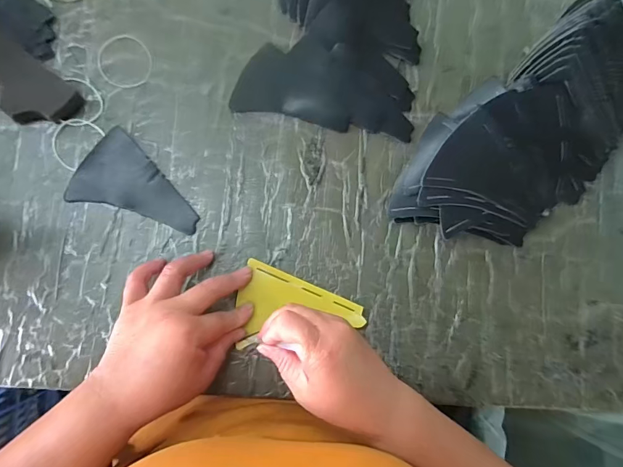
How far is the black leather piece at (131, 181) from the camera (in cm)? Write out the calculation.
Edge pixels: (68, 183), (200, 219)
Actual size ≈ 13.5 cm
Size in pixels = sqrt((200 - 68)^2 + (219 - 183)^2) = 137 px
Focal length ≈ 380 px
Distance from the camera = focal length * actual size / size in pixels = 380 * 13.5 / 137 = 37.4 cm
